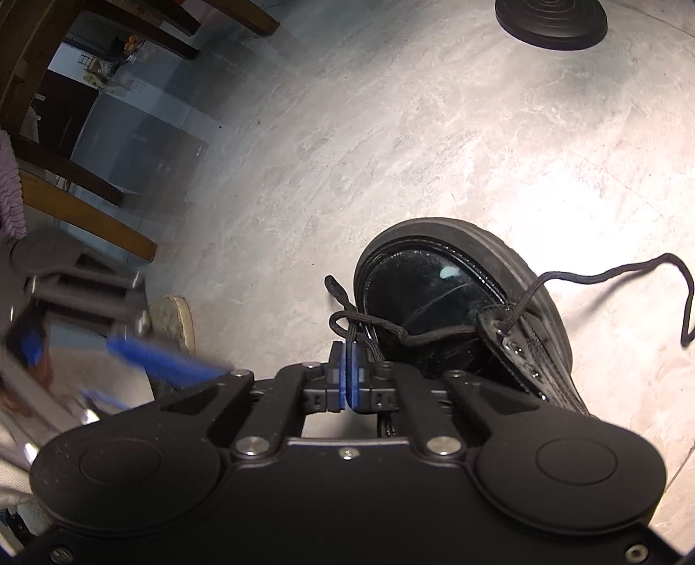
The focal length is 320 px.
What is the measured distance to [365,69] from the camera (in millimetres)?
287

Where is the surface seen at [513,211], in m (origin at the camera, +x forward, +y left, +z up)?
(0.196, -0.110, 0.044)

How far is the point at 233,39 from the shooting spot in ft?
1.65

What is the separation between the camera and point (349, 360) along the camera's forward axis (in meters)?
0.11

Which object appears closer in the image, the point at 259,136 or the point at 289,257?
the point at 289,257

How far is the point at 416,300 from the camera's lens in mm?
157

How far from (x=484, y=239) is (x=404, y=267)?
2.00 inches

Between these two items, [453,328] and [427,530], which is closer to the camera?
[427,530]

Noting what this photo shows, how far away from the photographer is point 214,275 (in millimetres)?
360

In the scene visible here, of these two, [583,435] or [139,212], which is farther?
[139,212]

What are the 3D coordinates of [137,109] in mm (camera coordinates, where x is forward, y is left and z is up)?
(844, 743, 587)

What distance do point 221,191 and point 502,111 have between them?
33.2 centimetres

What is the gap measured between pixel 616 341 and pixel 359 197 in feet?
0.73

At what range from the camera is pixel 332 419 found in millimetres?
244

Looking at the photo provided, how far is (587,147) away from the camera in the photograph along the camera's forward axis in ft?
0.55

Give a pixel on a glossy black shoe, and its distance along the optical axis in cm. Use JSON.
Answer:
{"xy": [426, 296], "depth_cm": 15.4}

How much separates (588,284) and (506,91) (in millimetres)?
160

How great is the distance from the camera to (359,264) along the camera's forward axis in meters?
0.19
